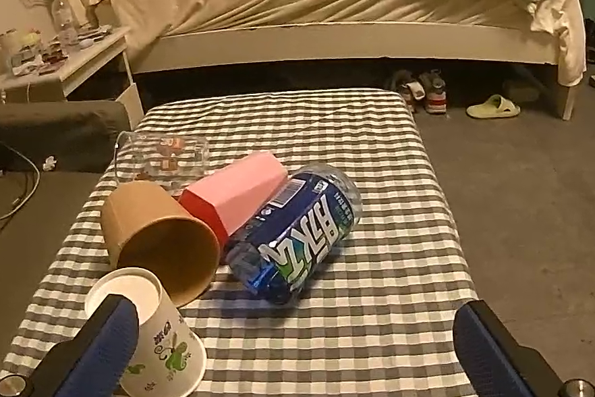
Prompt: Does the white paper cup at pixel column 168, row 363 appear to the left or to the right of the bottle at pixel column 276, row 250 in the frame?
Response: left

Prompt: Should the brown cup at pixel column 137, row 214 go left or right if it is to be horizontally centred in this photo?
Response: right

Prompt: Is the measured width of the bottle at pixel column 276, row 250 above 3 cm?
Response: Yes

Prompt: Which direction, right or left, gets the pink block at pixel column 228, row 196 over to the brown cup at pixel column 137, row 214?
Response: left

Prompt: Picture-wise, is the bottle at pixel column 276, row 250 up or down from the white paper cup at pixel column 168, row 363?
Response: up

